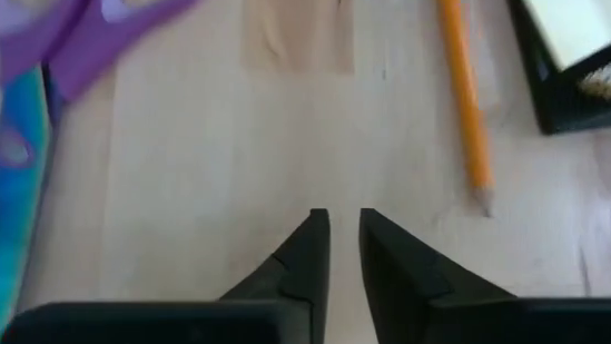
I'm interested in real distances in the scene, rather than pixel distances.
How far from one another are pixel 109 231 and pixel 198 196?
3.0 cm

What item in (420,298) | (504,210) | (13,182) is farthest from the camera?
(504,210)

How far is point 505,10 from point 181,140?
0.139 metres

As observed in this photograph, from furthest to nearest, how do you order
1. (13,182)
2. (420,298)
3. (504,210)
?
(504,210) > (13,182) > (420,298)

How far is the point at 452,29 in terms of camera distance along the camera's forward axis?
13.9cm

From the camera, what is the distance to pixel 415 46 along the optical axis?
0.139 metres

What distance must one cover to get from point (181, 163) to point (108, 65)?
0.140ft

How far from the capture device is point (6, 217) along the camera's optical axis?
0.110 meters

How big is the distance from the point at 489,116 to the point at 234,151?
0.320 feet

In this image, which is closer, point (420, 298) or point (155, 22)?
point (420, 298)

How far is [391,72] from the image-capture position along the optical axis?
5.36 inches

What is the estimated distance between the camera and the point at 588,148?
13.9 centimetres

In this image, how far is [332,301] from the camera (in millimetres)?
123

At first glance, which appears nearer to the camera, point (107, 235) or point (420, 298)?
point (420, 298)

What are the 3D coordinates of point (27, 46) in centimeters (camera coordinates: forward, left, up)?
(11.7, 8.9, 4.0)

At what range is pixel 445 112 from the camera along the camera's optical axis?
5.36 inches

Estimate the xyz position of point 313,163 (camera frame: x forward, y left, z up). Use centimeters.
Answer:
(12.9, -0.3, 0.3)

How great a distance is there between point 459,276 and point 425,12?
11.4 centimetres

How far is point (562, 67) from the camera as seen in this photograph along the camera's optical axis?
0.138 metres

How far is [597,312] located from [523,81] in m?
0.131

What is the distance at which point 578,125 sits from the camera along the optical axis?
0.427 ft

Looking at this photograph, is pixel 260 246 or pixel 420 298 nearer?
pixel 420 298

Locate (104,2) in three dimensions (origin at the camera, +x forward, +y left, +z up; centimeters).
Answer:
(12.2, 6.8, 5.7)
